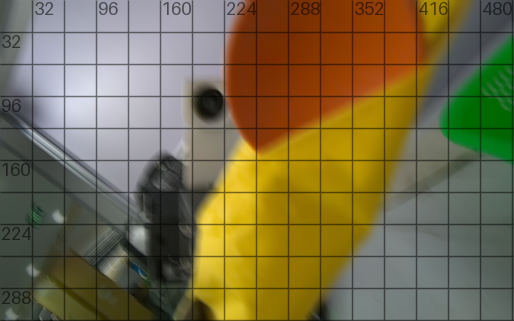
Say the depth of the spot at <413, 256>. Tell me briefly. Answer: Depth: 366 mm.
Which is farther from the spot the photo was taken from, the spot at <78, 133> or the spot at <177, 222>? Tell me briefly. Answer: The spot at <78, 133>, I'd say.
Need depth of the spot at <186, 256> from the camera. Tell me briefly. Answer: About 155 mm.
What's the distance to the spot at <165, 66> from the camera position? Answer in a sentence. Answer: It's roughly 616 mm from the lens.
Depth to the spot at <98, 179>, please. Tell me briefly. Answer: Depth: 692 mm.
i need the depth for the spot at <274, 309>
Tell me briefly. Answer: About 63 mm from the camera.
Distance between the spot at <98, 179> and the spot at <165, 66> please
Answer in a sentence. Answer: That's roughly 381 mm.
